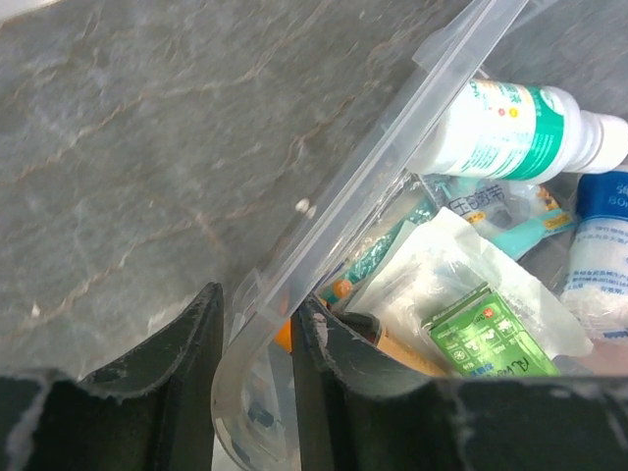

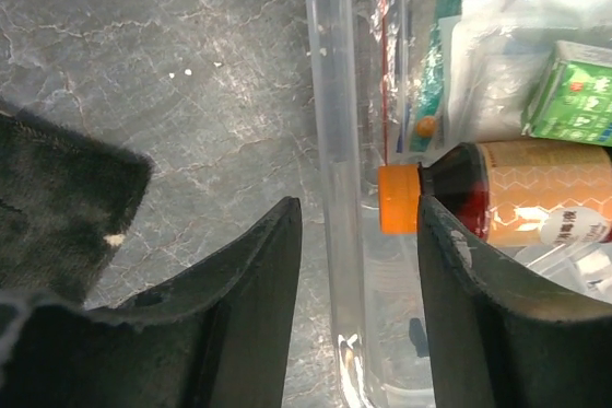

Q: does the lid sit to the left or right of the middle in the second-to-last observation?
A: right
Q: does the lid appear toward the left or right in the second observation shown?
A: right
